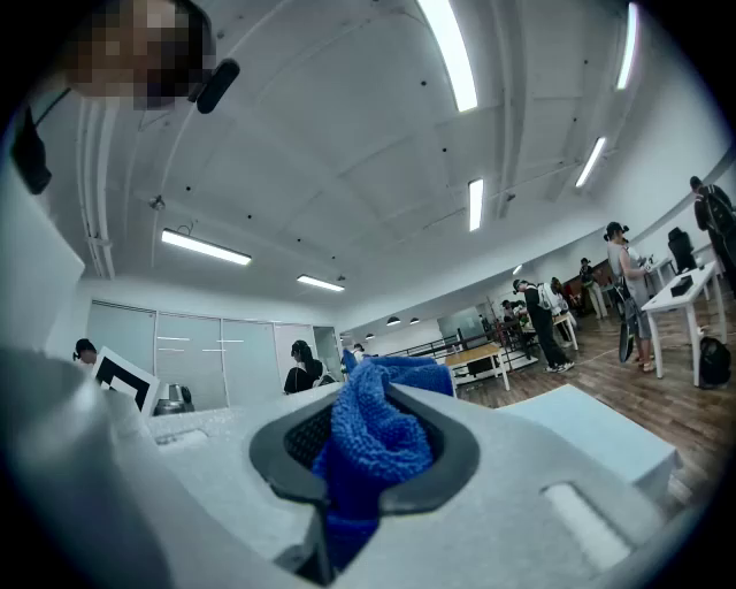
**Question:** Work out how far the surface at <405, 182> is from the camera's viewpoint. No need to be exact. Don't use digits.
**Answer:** Eight feet

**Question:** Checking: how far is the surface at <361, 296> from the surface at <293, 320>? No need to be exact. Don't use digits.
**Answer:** Seven feet

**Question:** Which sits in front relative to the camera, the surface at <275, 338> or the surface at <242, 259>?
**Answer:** The surface at <242, 259>

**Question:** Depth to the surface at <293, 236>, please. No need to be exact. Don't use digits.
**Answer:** Ten feet

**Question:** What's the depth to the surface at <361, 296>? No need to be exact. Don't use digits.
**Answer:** Sixteen feet

